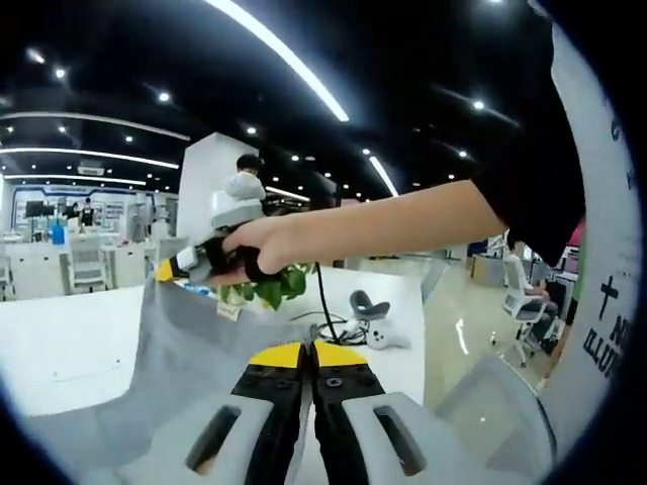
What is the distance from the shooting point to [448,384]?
127.2 cm

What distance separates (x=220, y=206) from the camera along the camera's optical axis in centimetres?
23.9

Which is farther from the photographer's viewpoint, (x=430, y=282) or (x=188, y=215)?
(x=188, y=215)

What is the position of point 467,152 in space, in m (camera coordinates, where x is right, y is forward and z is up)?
(3.333, 3.506, 2.061)

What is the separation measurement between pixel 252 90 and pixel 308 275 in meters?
2.673

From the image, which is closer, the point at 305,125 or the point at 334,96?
the point at 334,96

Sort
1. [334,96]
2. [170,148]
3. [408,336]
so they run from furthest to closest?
[170,148]
[334,96]
[408,336]

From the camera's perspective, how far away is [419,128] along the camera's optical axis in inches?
122.70

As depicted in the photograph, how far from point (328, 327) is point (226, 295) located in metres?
0.362

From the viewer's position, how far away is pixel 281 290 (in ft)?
2.151

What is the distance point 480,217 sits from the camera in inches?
6.43

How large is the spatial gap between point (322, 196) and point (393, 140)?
2.629m

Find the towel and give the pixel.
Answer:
(192, 344)

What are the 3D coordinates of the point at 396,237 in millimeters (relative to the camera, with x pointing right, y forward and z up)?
(76, 193, 7)

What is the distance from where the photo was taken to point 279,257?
0.221 m

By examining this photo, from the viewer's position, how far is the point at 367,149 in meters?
4.035

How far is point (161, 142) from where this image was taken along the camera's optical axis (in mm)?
3247

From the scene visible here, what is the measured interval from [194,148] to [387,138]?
370.0 centimetres

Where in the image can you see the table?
(61,344)
